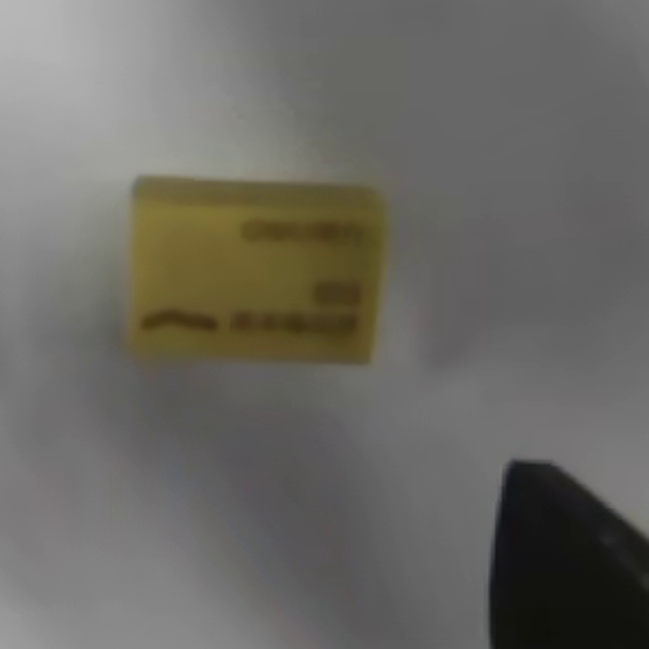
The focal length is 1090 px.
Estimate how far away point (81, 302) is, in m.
0.150
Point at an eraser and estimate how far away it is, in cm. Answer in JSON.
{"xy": [246, 270], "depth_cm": 13.7}
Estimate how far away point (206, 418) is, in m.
0.156
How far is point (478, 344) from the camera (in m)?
0.153
